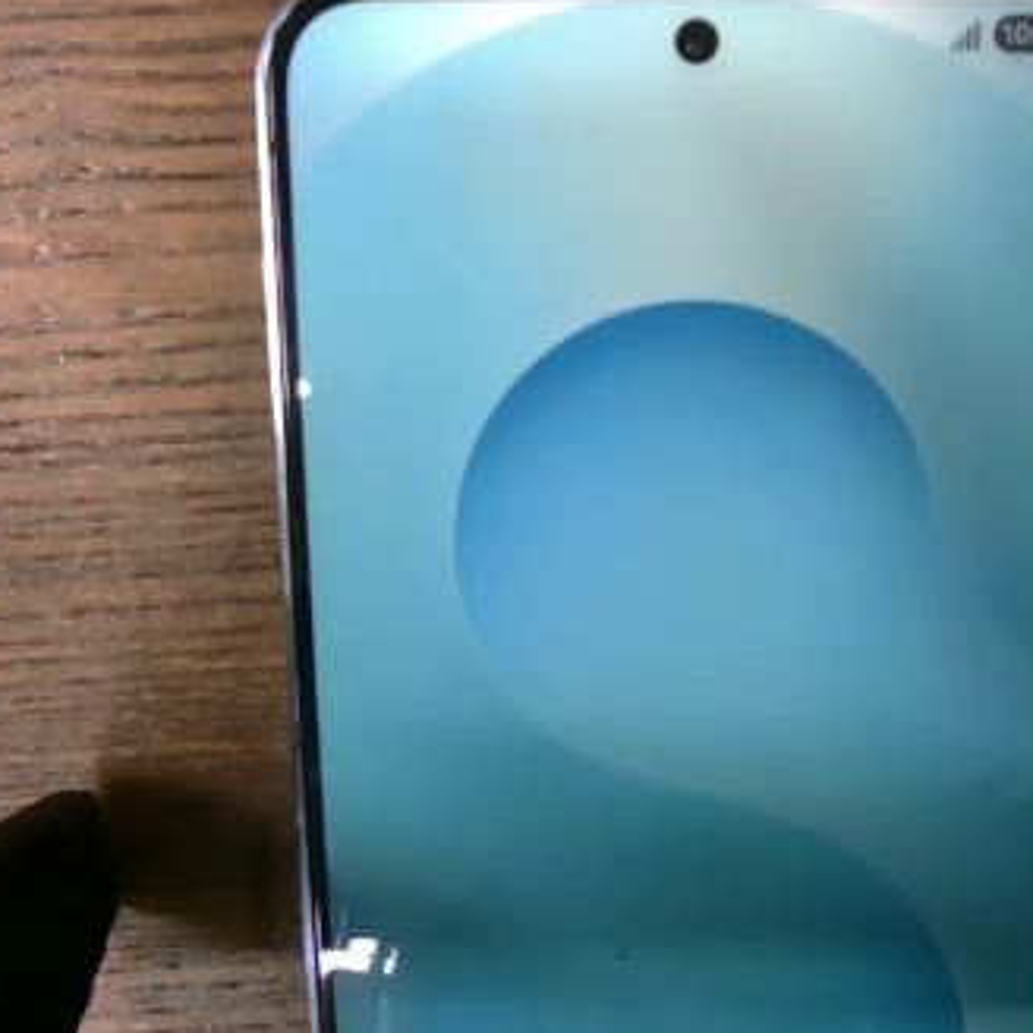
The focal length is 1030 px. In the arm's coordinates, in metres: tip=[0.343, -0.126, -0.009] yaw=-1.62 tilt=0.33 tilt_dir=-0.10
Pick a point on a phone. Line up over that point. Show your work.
Phone: at (694, 549)
Going straight down, the gripper lands at: (605, 845)
Offset right in the picture ≈ 0.008 m
Offset up in the picture ≈ 0.028 m
Picture right, in the arm's axes = (cos(yaw), sin(yaw)) = (cos(-1.62), sin(-1.62)) = (-0.049, -0.999)
Picture up, in the arm's axes = (-sin(yaw), cos(yaw)) = (0.999, -0.049)
Move = offset right * picture right + offset up * picture up = 0.008 * (-0.049, -0.999) + 0.028 * (0.999, -0.049) = (0.028, -0.009) m
Target = tip + move = (0.343, -0.126) + (0.028, -0.009) = (0.371, -0.135) m
Length of the move = sqrt(0.028^2 + (-0.009)^2) = 0.029 m
Lined up before the move (within 0.02 m)? 0.029 >= 0.02, so no
